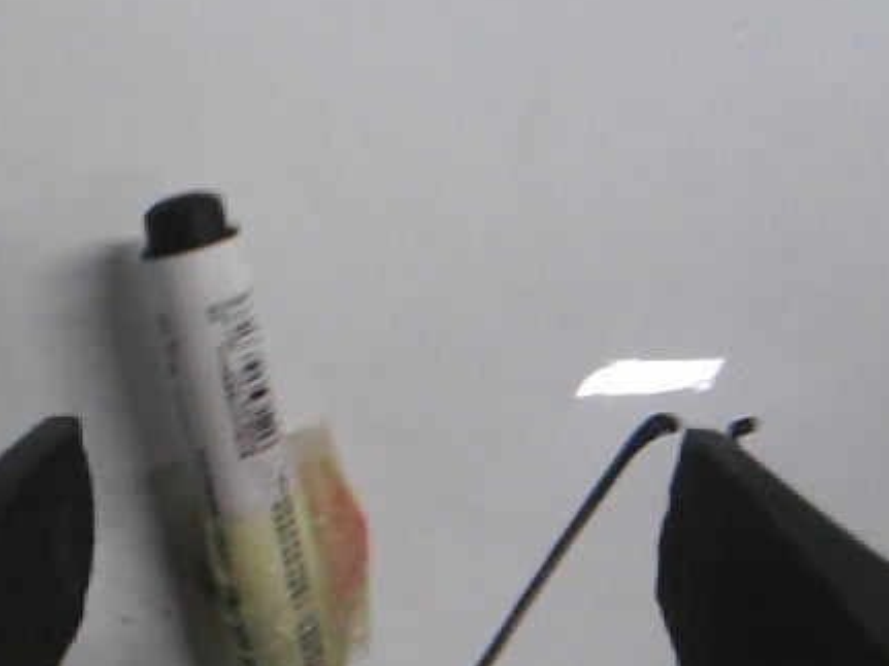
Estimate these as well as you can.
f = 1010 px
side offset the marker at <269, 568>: 1.8 cm left.
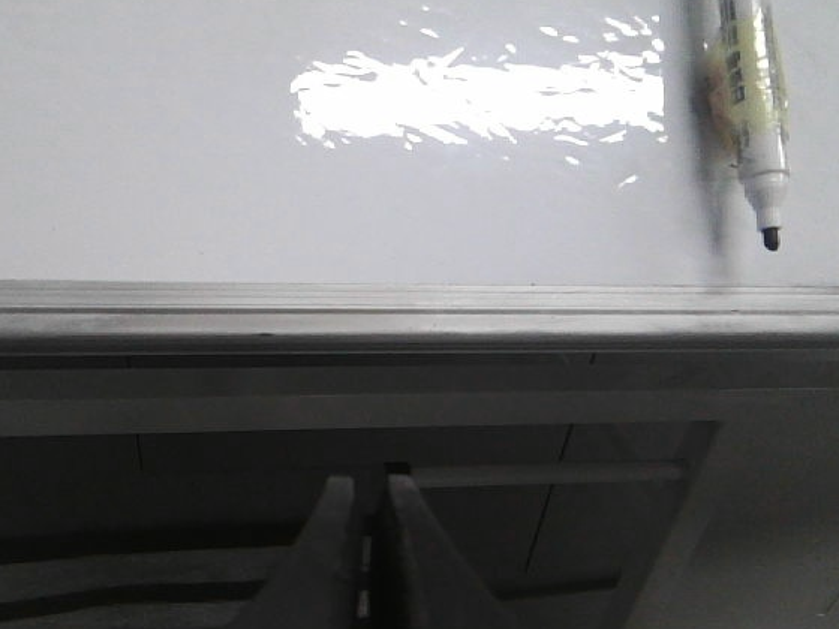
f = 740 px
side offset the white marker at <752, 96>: 13.2 cm right.
